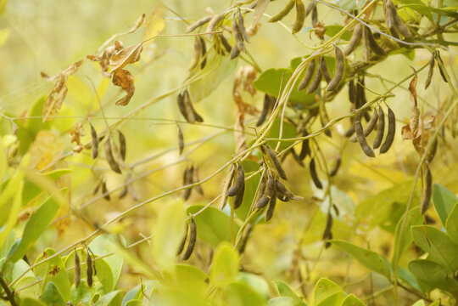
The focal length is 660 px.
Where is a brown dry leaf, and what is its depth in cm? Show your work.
Pixel: (58, 90)
Edges: (43, 121), (80, 59)
Apparent span = √((80 − 43)² + (121 − 59)²) = 72 px
Real span ≈ 4.9 cm
Distance = focal length × real span / apparent span = 660 × 4.9 / 72 = 44.9 cm
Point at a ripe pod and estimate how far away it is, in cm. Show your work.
Pixel: (389, 133)
Edges: (385, 152), (392, 110)
Apparent span = √((392 − 385)² + (152 − 110)²) = 43 px
Real span ≈ 2.4 cm
Distance = focal length × real span / apparent span = 660 × 2.4 / 43 = 36.8 cm
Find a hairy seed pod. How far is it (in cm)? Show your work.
Pixel: (427, 190)
Edges: (424, 213), (428, 167)
Apparent span = √((428 − 424)² + (213 − 167)²) = 46 px
Real span ≈ 2.7 cm
Distance = focal length × real span / apparent span = 660 × 2.7 / 46 = 38.7 cm
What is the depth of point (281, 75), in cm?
43.0
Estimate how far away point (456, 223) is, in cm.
38.0
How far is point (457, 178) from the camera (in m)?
0.516
